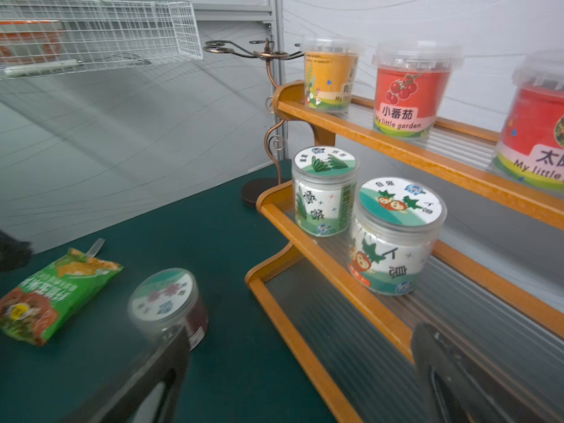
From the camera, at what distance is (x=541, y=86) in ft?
0.405

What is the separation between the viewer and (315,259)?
0.905 feet

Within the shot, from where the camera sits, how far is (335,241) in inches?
12.04

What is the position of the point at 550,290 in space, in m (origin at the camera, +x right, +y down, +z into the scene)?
(0.452, 0.126, 0.371)

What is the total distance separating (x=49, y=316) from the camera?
0.388 meters

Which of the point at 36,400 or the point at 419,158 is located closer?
the point at 419,158

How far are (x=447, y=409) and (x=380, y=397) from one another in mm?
300

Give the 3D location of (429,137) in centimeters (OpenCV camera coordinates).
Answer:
(13.7, -6.4, 21.0)

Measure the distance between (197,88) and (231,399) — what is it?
2.003 ft

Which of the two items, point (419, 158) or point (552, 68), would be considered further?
point (419, 158)

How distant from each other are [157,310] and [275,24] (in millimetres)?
688

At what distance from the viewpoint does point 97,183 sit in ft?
1.904

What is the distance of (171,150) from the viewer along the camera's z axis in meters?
0.637

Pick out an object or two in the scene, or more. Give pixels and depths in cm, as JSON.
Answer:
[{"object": "pink-flower lid", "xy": [166, 300], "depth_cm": 33.6}, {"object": "snack packet", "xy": [53, 293], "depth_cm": 41.1}]

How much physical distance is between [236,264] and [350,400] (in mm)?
292

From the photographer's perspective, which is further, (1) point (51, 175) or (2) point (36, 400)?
(1) point (51, 175)

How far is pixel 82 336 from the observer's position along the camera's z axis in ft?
1.298

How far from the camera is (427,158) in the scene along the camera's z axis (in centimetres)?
17.6
